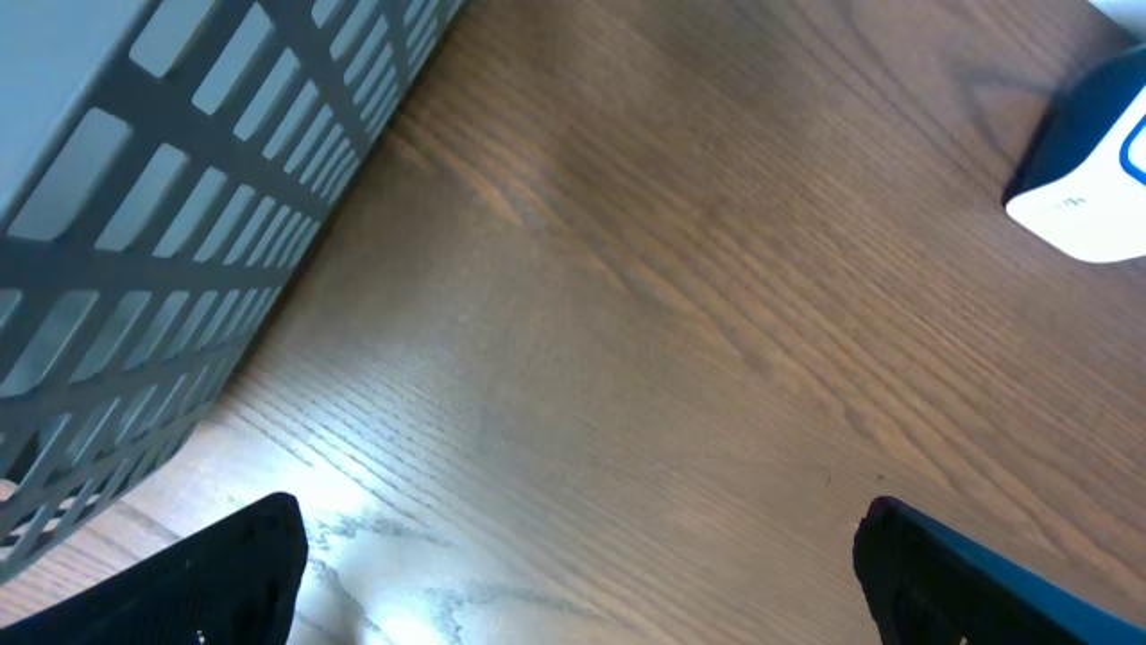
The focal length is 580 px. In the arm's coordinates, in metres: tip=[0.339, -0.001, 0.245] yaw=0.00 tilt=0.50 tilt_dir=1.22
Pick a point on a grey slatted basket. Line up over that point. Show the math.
Grey slatted basket: pixel (185, 181)
Going straight down, the gripper lands at: (494, 383)
Error right in the image: about -0.086 m
Error up in the image: about 0.068 m
Image right, in the arm's axes = (cos(yaw), sin(yaw)) = (cos(0.00), sin(0.00)) = (1.000, 0.000)
Image up, in the arm's axes = (-sin(yaw), cos(yaw)) = (0.000, 1.000)
Move = error right * image right + error up * image up = -0.086 * (1.000, 0.000) + 0.068 * (0.000, 1.000) = (-0.086, 0.068) m
Target = tip + move = (0.339, -0.001) + (-0.086, 0.068) = (0.253, 0.067) m
Distance to move = sqrt((-0.086)^2 + 0.068^2) = 0.110 m
Already lined up (within 0.02 m)? 0.110 >= 0.02, so no
